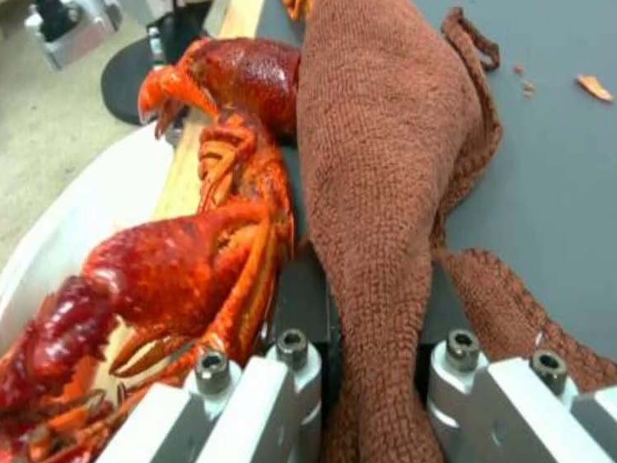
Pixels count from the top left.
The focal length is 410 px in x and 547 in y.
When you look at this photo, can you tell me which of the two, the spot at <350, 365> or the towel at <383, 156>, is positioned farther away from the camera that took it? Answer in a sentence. Ranking the spot at <350, 365> and the towel at <383, 156> by depth, the farther comes out as the towel at <383, 156>.
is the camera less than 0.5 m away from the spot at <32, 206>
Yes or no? no
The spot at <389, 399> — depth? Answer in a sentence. Measured from the camera, the spot at <389, 399> is 0.090 m away.
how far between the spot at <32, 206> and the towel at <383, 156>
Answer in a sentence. A string stretched from the spot at <32, 206> to the towel at <383, 156> would measure 1.207 m.
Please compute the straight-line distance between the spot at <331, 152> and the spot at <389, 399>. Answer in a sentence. A string stretched from the spot at <331, 152> to the spot at <389, 399> would measure 0.057 m.
